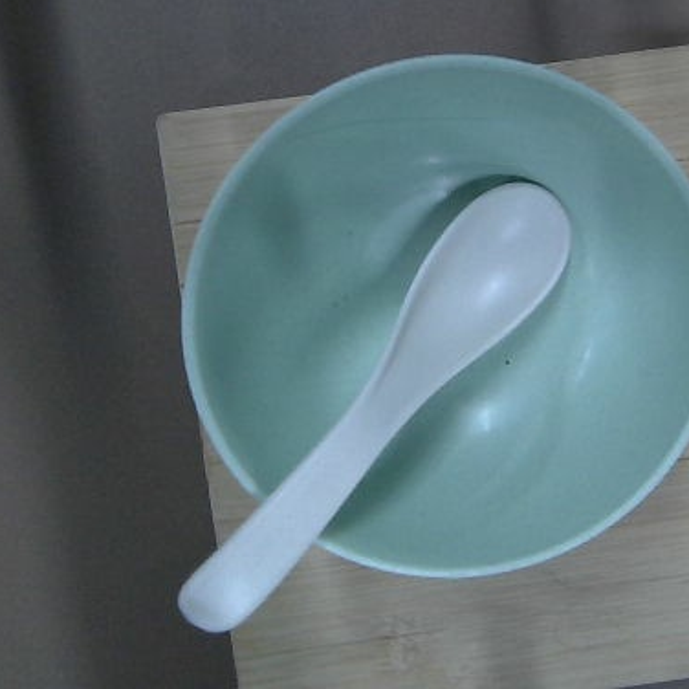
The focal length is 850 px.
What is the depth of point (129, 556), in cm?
32.9
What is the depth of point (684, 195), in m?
0.209
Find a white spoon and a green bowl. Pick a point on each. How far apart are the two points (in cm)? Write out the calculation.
White spoon: at (492, 266), depth ≈ 24.8 cm
Green bowl: at (565, 424), depth ≈ 25.6 cm
Difference in the image plane ≈ 5.3 cm
Depth difference = 25.6 - 24.8 = 0.8 cm
Distance = sqrt(difference in the image plane^2 + depth difference^2) = sqrt(5.3^2 + 0.8^2) = 5.4 cm
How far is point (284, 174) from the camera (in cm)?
21.4
